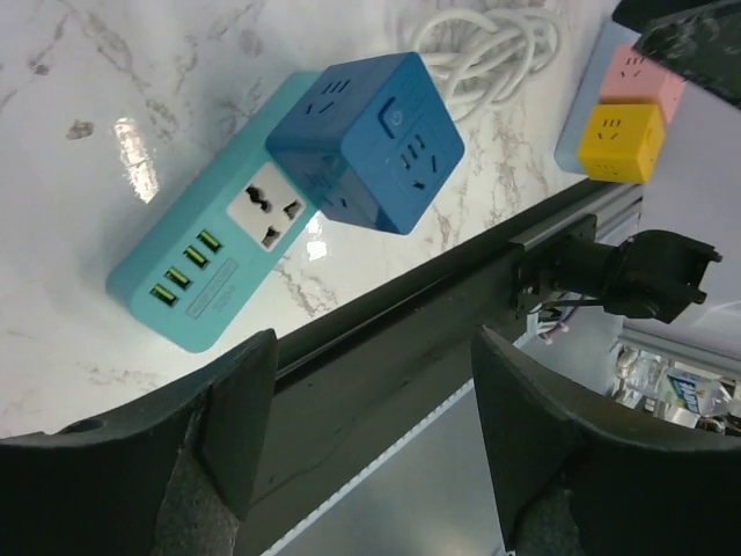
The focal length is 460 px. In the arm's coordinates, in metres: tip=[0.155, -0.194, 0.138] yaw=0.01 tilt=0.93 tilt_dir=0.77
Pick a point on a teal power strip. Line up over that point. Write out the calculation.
Teal power strip: pixel (189, 277)
Going straight down, the gripper lands at: (226, 275)
Offset right in the image ≈ -0.017 m
Offset up in the image ≈ 0.003 m
Image right, in the arm's axes = (cos(yaw), sin(yaw)) = (cos(0.01), sin(0.01)) = (1.000, 0.010)
Image up, in the arm's axes = (-sin(yaw), cos(yaw)) = (-0.010, 1.000)
Move = offset right × image right + offset up × image up = -0.017 × (1.000, 0.010) + 0.003 × (-0.010, 1.000) = (-0.017, 0.003) m
Goal = tip + move = (0.155, -0.194) + (-0.017, 0.003) = (0.138, -0.191) m
Distance to move = √((-0.017)² + 0.003²) = 0.017 m
Lined up before moving (within 0.02 m)? 0.017 < 0.02, so yes
